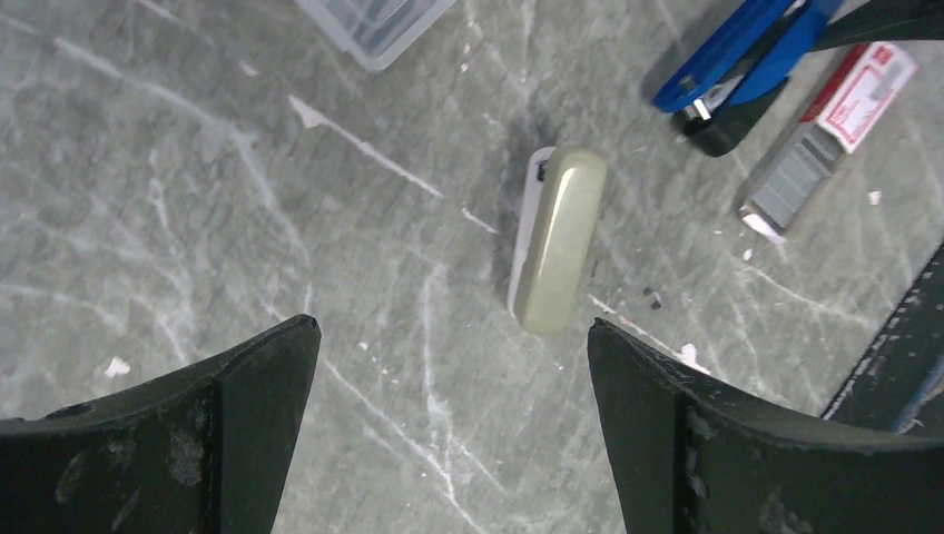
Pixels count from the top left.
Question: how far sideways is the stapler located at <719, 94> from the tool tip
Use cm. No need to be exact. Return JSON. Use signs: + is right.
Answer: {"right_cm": 15}

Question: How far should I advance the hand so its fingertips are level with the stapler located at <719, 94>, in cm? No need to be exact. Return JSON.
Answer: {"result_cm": 18}

